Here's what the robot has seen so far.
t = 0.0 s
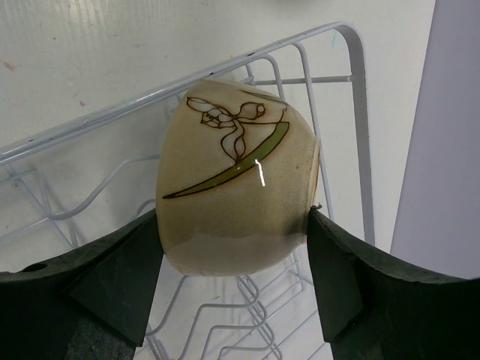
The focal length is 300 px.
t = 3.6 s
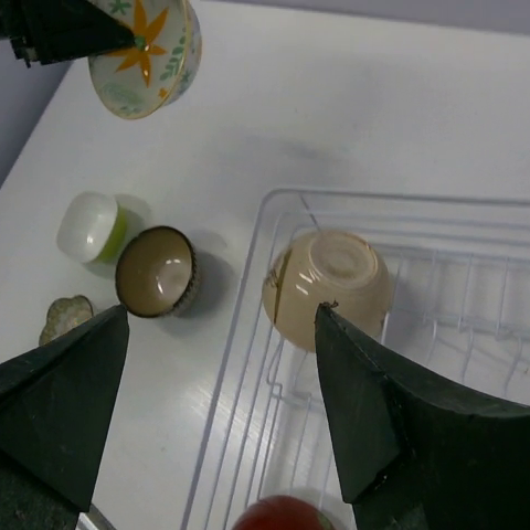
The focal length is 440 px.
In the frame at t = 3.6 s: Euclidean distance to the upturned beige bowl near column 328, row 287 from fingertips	21.2cm
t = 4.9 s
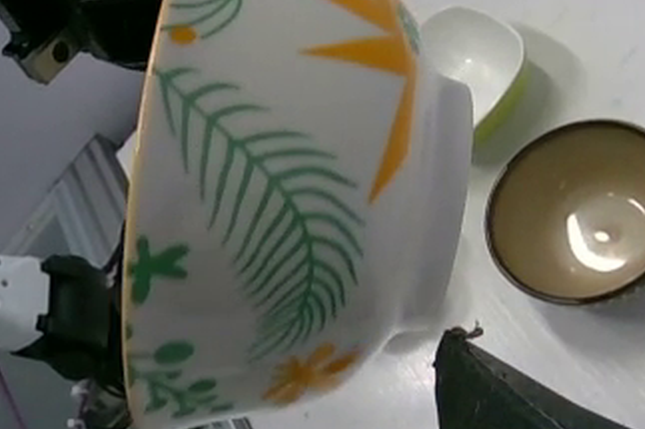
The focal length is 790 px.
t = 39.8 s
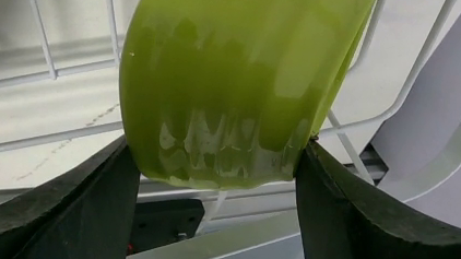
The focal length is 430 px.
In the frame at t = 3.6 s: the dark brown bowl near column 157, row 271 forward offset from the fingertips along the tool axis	27.1cm
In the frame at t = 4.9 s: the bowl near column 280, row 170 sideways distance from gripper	1.2cm to the right
